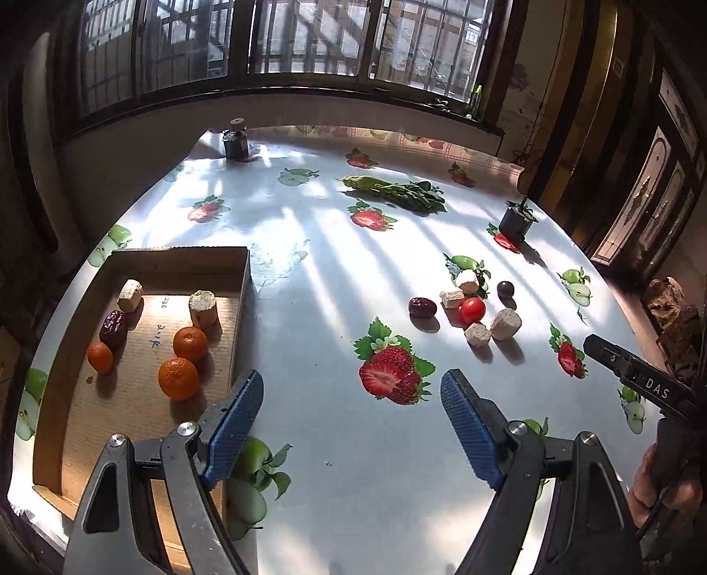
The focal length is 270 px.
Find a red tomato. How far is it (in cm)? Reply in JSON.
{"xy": [472, 310], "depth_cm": 28.1}
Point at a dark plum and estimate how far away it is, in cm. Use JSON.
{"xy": [505, 289], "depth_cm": 32.6}
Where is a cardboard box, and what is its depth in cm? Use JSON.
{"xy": [132, 265], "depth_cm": 25.4}
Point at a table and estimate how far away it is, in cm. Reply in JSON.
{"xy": [309, 265], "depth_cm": 32.0}
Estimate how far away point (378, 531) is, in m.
0.146
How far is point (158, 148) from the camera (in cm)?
98.2
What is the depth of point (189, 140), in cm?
99.9
